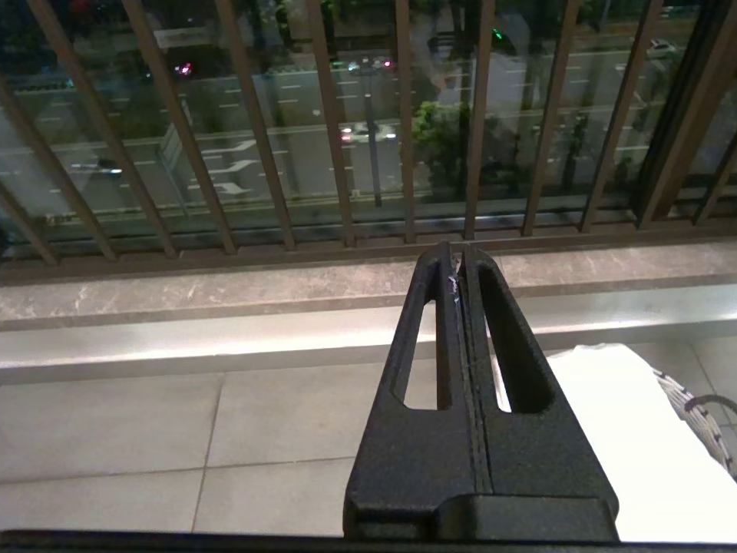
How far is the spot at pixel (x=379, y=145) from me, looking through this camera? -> Around 36.3 inches.
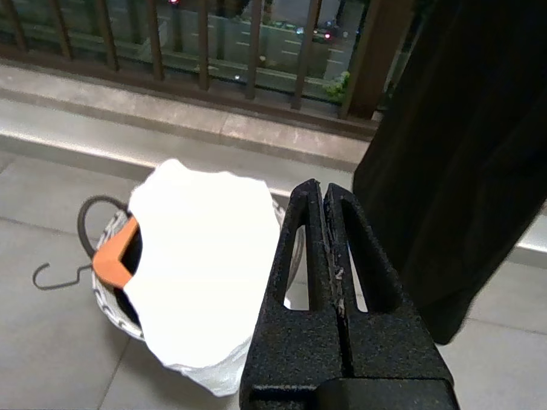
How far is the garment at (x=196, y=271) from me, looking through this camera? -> Around 27.5 inches.
